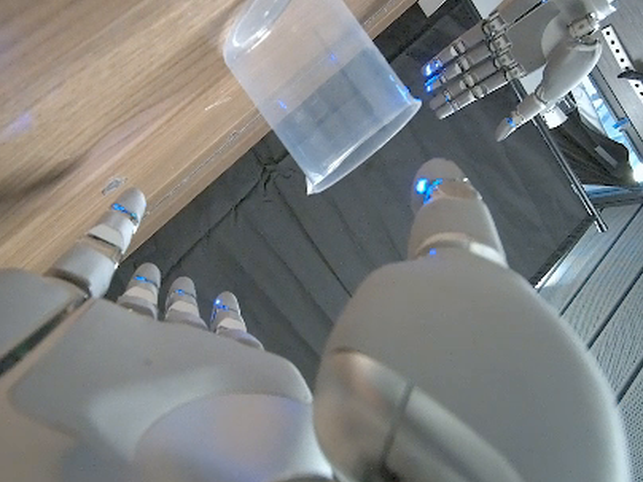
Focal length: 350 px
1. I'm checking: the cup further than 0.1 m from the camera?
Yes.
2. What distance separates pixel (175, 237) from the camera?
0.751 m.
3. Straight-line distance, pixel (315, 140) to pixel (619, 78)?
2.295 m.
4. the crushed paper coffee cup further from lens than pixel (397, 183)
This photo doesn't show any crushed paper coffee cup.
